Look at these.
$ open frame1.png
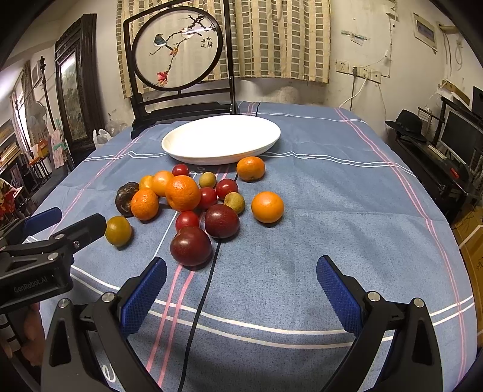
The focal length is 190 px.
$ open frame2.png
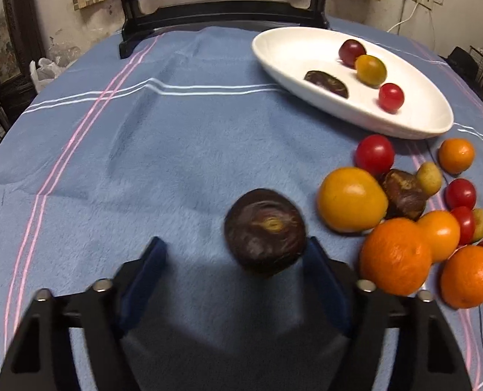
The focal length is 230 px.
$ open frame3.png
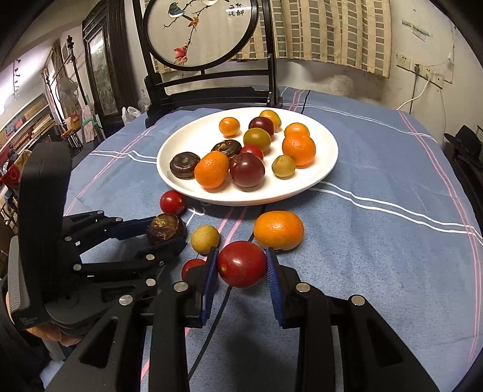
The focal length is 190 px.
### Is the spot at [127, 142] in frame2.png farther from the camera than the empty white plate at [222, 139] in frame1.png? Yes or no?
No

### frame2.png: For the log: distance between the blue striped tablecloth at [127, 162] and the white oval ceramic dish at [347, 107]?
16.6 cm

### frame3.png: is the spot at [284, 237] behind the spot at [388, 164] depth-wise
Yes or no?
No

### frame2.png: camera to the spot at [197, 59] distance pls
24.8 cm

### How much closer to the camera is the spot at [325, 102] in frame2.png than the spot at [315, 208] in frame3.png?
3.6 cm

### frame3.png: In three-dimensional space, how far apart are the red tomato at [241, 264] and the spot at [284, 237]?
5.0 cm

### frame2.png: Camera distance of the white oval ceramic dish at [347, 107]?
14.1 cm

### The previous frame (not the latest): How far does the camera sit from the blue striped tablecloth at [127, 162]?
15.0 cm

